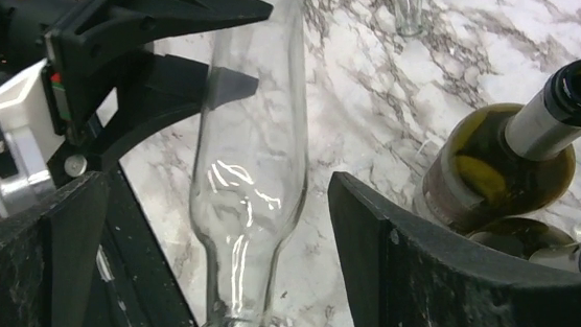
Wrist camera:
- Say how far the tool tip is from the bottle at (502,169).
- approximately 20.3 cm
